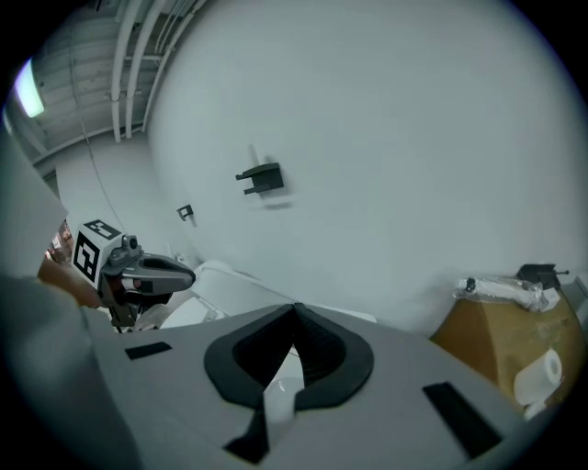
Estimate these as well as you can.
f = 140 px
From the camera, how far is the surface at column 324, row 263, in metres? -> 0.624 metres
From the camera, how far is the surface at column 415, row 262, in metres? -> 0.406 metres
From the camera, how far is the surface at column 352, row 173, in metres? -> 0.397 metres
